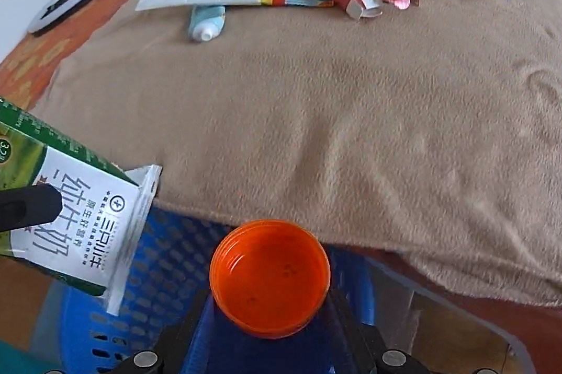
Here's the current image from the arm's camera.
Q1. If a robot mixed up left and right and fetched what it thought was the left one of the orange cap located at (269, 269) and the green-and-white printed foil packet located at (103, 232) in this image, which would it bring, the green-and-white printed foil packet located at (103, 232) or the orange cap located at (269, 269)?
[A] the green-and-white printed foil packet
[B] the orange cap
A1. B

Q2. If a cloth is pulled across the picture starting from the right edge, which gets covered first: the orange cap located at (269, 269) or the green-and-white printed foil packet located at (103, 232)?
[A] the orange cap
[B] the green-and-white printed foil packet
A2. A

